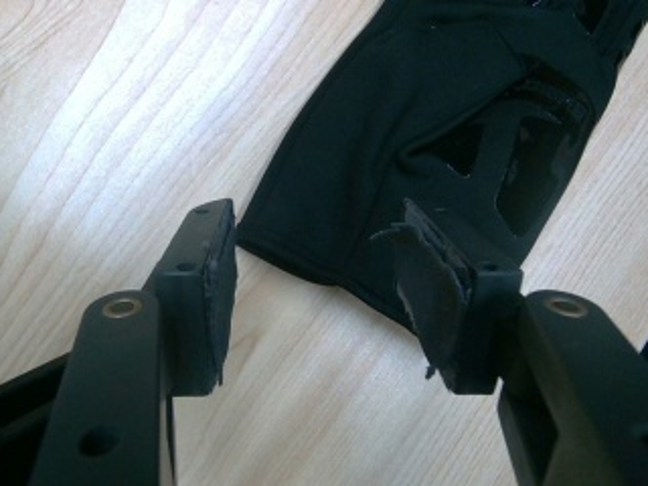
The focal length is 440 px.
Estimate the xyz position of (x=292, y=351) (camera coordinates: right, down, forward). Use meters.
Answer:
(-0.012, 0.040, 0.160)

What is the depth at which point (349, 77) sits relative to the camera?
0.168 m

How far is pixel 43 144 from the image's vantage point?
156mm

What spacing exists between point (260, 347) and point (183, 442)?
42 mm

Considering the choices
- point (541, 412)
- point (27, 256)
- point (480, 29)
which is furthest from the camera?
point (480, 29)

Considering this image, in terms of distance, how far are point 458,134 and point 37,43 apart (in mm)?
166

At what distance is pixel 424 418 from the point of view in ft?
0.539

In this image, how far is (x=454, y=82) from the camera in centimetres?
16.8

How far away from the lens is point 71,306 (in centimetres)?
14.9

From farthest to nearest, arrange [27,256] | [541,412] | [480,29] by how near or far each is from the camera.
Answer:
[480,29]
[27,256]
[541,412]

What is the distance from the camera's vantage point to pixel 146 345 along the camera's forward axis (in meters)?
0.064

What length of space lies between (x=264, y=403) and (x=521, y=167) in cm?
12.5

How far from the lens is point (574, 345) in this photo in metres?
0.067

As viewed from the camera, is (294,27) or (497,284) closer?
(497,284)

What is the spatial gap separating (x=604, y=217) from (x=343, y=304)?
0.377 feet

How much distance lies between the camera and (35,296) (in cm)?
14.8

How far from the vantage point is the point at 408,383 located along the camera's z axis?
165 millimetres

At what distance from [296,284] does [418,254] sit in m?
0.072

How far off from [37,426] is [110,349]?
15mm

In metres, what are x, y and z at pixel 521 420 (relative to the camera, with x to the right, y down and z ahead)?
(0.032, 0.029, 0.074)

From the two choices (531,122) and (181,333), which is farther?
(531,122)

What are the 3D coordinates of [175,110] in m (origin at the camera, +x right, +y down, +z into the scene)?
(-0.058, -0.052, 0.167)

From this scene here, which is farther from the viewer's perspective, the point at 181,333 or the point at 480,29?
the point at 480,29
